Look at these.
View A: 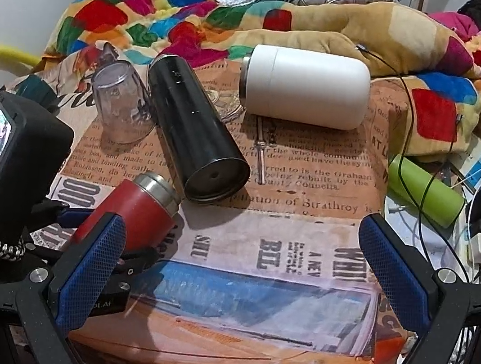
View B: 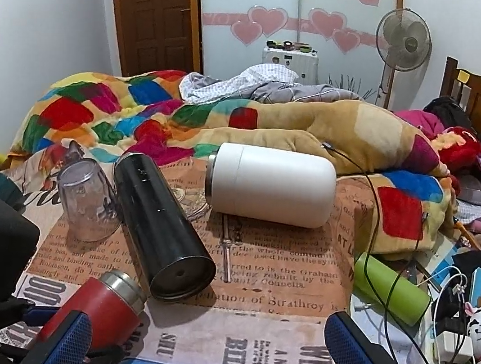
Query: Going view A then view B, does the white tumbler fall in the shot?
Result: yes
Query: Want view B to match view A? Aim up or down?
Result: down
